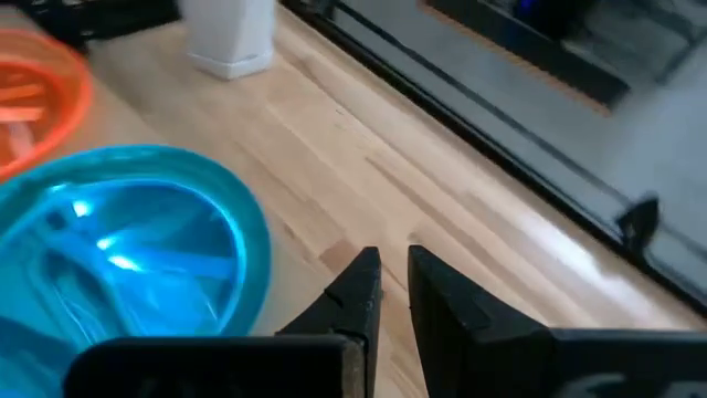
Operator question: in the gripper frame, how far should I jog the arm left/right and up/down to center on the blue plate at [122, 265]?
0.137 metres left; 0.043 metres down
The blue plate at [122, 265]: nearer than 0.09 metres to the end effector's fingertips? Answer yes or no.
no
